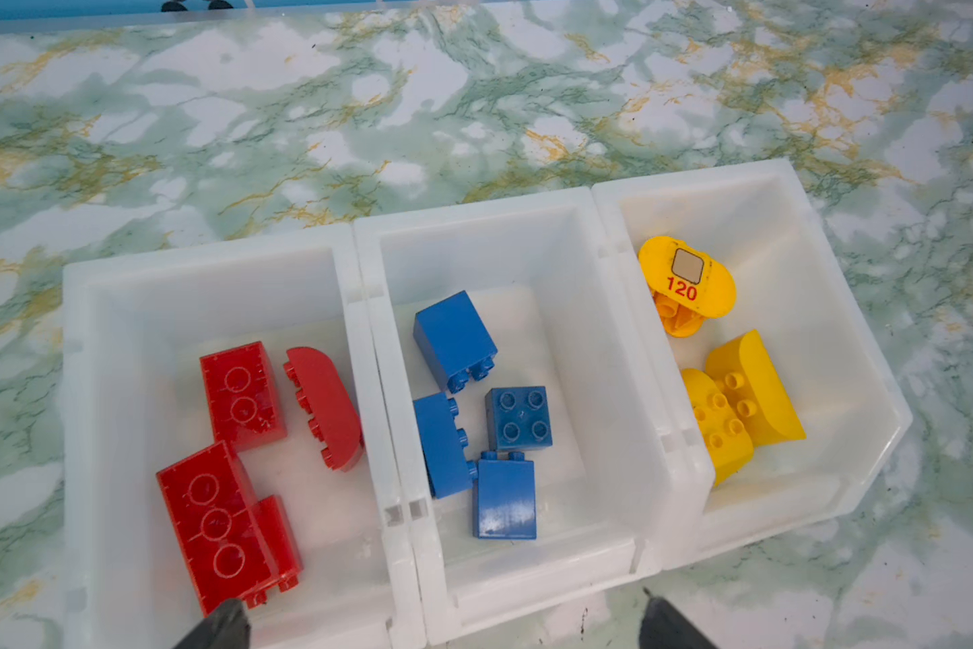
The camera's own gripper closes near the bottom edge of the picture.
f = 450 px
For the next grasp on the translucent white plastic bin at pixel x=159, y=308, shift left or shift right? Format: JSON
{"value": "left"}
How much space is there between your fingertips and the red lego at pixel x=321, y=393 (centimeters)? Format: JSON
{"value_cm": 15.3}
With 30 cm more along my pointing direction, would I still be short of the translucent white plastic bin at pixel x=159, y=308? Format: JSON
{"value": false}
